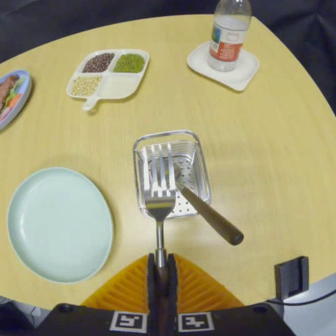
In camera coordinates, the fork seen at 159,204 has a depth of 0.155 m.
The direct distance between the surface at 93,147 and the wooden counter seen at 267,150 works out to 0.288 m.
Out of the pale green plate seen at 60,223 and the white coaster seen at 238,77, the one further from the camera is the white coaster.
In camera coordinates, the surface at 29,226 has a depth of 0.284 m.
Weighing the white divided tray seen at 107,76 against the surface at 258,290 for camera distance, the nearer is the surface at 258,290.
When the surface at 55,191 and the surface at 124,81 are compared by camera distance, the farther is the surface at 124,81.
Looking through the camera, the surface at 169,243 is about 0.280 m away.
